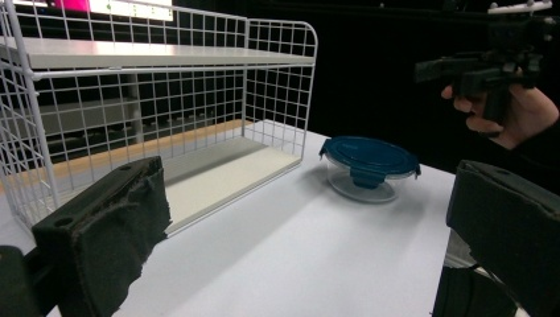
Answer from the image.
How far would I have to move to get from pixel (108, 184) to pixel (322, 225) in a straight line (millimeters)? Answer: 337
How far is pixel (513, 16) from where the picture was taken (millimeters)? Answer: 322
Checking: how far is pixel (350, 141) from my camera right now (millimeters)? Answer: 495
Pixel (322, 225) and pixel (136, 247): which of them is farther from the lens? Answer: pixel (322, 225)
